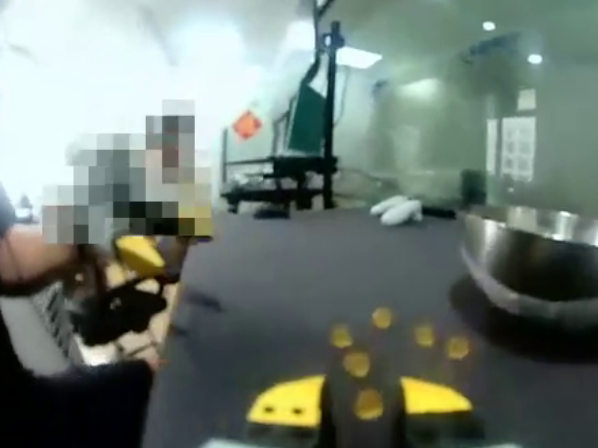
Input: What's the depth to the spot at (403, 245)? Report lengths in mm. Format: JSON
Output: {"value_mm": 442}
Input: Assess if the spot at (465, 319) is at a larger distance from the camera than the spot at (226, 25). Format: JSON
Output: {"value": false}
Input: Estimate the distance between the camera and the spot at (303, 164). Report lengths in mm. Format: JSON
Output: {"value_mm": 1023}
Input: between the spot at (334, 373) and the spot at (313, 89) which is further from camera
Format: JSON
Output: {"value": "spot at (313, 89)"}
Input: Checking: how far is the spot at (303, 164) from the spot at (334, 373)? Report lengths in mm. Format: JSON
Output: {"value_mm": 918}
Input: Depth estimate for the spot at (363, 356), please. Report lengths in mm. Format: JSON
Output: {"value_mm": 173}
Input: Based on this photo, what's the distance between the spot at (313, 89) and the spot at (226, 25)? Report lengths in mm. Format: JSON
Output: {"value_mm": 2537}
